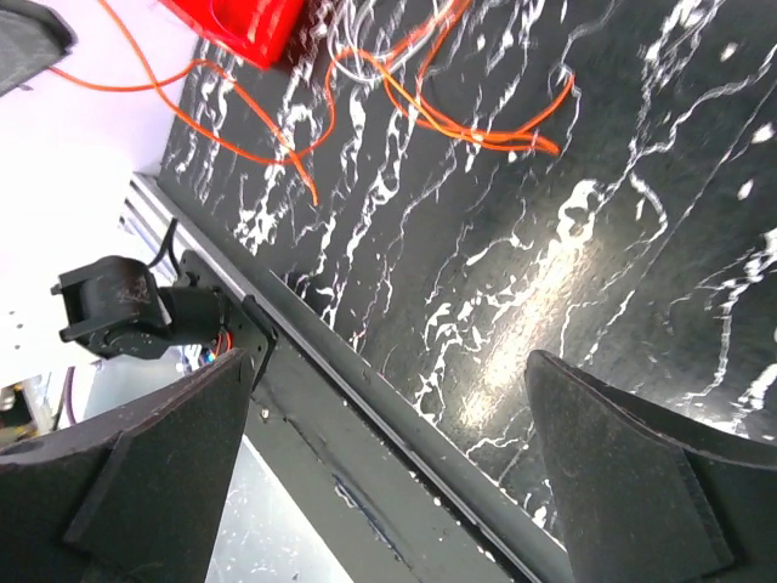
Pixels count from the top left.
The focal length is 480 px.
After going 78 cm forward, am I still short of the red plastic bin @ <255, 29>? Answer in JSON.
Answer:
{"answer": false}
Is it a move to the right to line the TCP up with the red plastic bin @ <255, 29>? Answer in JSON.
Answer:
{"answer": false}
